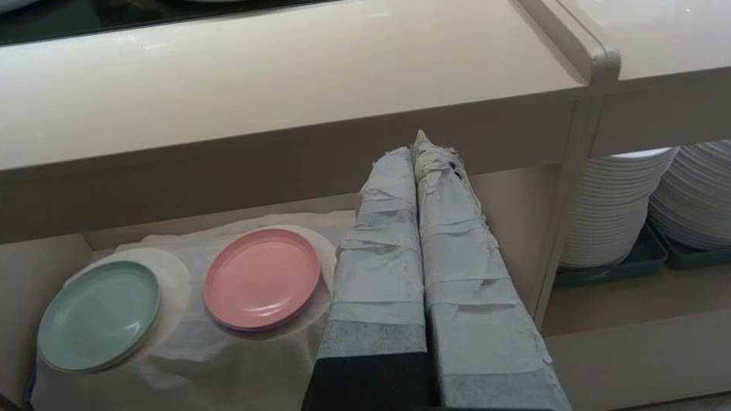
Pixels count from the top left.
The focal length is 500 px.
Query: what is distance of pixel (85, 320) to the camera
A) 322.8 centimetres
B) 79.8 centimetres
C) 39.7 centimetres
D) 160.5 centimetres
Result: B)
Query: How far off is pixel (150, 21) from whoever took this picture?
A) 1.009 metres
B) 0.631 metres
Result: B)
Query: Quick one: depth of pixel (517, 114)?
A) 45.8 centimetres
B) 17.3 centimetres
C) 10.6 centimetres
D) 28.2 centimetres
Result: A)
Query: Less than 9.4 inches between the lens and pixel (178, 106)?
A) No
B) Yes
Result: A)
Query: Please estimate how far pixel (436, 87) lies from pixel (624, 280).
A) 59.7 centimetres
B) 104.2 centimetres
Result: A)
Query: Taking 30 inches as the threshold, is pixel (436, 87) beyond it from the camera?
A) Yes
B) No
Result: B)
